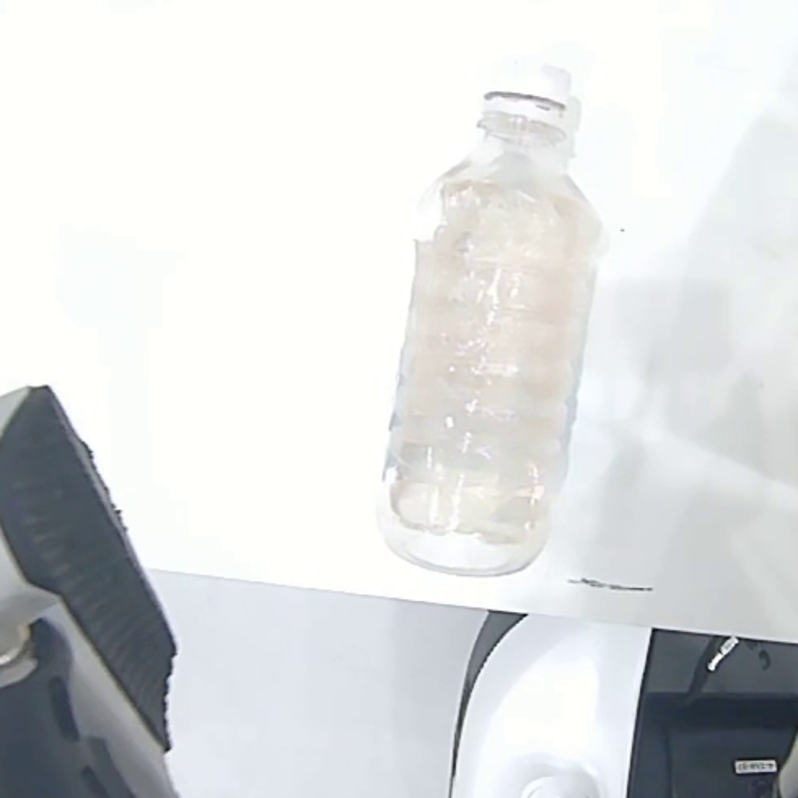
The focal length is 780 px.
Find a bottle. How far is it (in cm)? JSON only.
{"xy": [505, 235], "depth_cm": 27.0}
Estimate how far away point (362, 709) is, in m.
1.057
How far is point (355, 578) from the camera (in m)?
0.348
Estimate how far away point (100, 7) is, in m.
0.302
